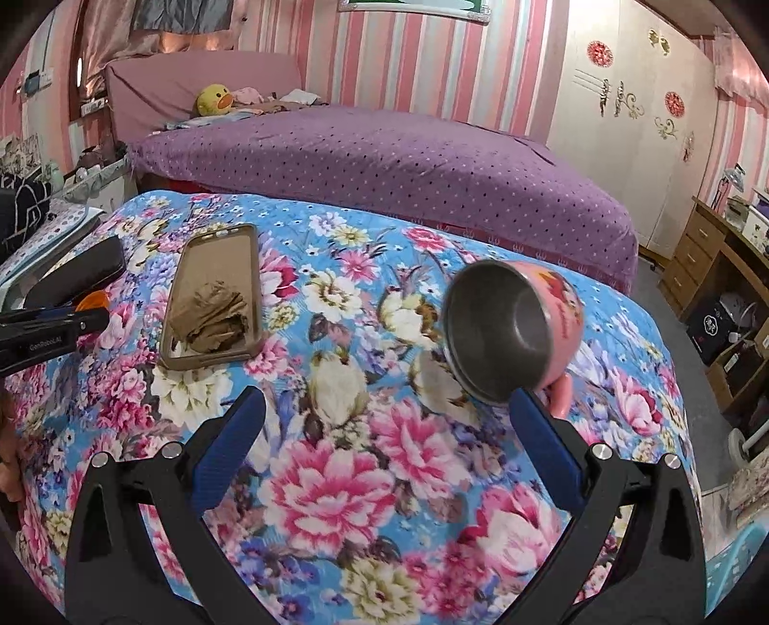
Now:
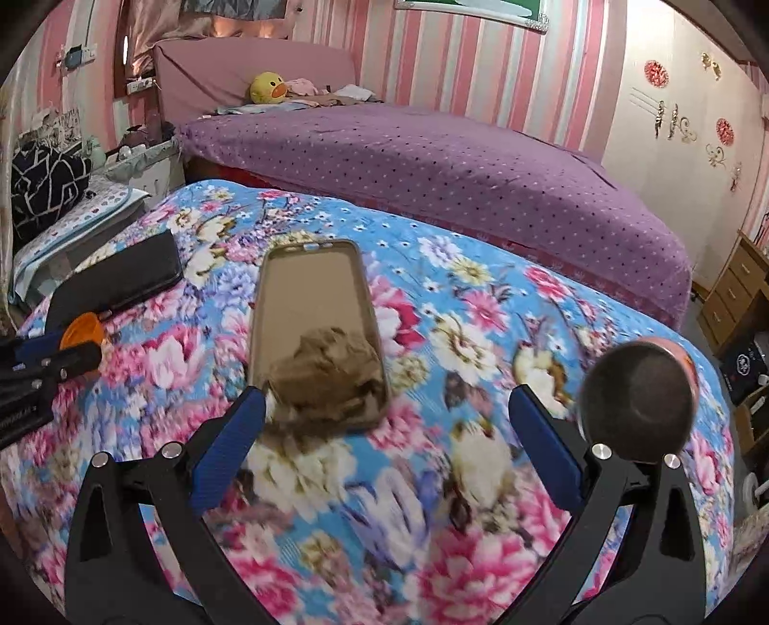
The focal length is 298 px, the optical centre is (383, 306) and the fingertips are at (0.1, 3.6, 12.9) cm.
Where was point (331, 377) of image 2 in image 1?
[203, 309]
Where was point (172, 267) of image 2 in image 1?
[117, 261]
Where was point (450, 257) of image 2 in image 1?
[333, 227]
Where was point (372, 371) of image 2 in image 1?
[239, 309]
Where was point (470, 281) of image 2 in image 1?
[347, 243]
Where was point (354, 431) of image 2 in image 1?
[234, 363]
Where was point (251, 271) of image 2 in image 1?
[175, 258]
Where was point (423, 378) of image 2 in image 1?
[292, 320]
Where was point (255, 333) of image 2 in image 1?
[171, 300]
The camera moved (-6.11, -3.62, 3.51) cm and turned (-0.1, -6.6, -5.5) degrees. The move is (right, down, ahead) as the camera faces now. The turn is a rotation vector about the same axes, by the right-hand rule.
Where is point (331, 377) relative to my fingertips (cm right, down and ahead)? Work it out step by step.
Match in image 1: (203, 309)
Lens distortion: too large to triangulate
Depth ≈ 11.9 cm
Right of the camera = (x - centre x) * depth / focal length = (331 - 383) * 11.9 / 298 = -2.1 cm
Down from the camera = (y - centre y) * depth / focal length = (377 - 306) * 11.9 / 298 = 2.8 cm
From the fingertips = (right, down, depth) - fingertips = (-2.1, 2.8, 11.9) - (0.1, 3.6, 12.9) = (-2.2, -0.8, -1.0) cm
Between the fingers? maybe
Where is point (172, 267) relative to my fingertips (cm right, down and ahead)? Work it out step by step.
Match in image 1: (117, 261)
Lens distortion: too large to triangulate
Depth ≈ 19.5 cm
Right of the camera ≈ -17.1 cm
Down from the camera ≈ -3.1 cm
From the fingertips = (right, down, depth) - fingertips = (-17.1, -3.1, 19.5) - (0.1, 3.6, 12.9) = (-17.2, -6.7, 6.6) cm
Between the fingers? no
